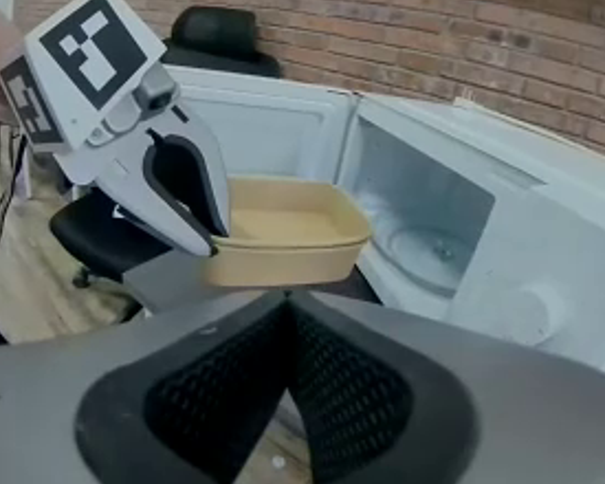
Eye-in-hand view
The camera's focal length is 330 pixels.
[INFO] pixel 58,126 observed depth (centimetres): 14
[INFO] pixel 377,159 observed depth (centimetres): 54
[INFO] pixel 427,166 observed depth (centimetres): 58
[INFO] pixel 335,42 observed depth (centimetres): 90
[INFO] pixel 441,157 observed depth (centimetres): 32
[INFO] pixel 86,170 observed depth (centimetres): 18
